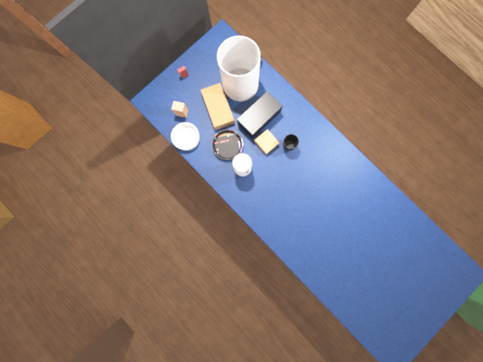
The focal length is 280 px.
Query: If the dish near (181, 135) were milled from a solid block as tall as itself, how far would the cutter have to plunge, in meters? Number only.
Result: 0.03
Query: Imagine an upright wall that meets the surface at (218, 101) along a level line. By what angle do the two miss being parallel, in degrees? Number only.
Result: 90
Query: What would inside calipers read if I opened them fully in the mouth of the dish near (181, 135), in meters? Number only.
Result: 0.09
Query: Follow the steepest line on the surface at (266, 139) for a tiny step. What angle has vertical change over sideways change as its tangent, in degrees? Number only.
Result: 0
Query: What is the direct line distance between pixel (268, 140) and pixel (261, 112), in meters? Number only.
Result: 0.11
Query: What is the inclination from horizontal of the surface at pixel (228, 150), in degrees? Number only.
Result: 0
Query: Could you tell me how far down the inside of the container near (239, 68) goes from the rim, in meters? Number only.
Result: 0.20
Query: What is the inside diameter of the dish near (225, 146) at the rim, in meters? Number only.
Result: 0.11
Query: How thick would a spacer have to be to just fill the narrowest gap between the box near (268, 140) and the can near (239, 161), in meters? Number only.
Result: 0.07
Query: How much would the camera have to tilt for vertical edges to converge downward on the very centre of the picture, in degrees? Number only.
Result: 6
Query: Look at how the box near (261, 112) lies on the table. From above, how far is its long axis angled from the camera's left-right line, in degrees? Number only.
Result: 44
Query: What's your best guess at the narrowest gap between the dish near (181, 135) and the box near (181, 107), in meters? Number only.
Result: 0.03
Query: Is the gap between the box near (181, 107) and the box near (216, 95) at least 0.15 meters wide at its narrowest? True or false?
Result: False
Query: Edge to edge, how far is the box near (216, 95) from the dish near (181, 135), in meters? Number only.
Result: 0.06
